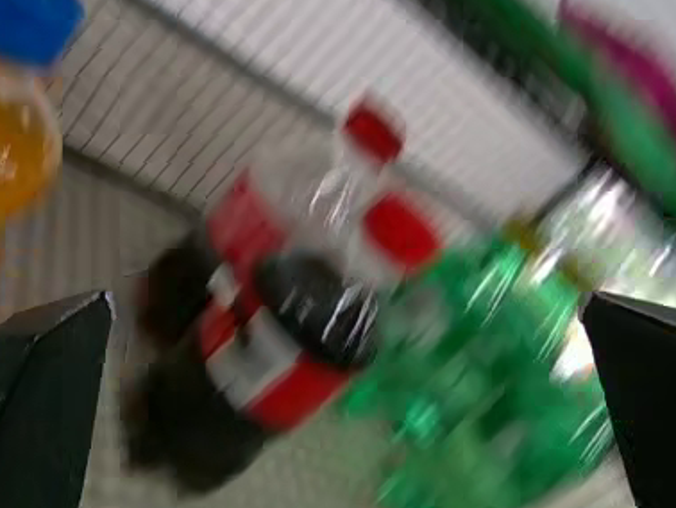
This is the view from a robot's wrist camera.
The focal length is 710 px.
State how much farther from the camera pixel (315, 301) is than pixel (45, 364).
Answer: roughly 16.7 centimeters
How far from the camera would you say pixel (68, 430) is?
Answer: roughly 8.3 centimeters
Estimate the camera's range to pixel (490, 451).
Answer: roughly 36.2 centimeters
Camera-to-pixel (390, 240) range?
Answer: roughly 24.8 centimeters
From where this photo was taken, how far away is pixel (340, 498)?
Answer: roughly 38.3 centimeters
Checking: how far is pixel (655, 485) from my camera right now?
Answer: roughly 8.8 centimeters
Calculate the distance from pixel (340, 498) to pixel (490, 451).
Answer: roughly 8.6 centimeters
Length of the straight line joining pixel (68, 430) and pixel (390, 240)?
Answer: roughly 17.5 centimeters
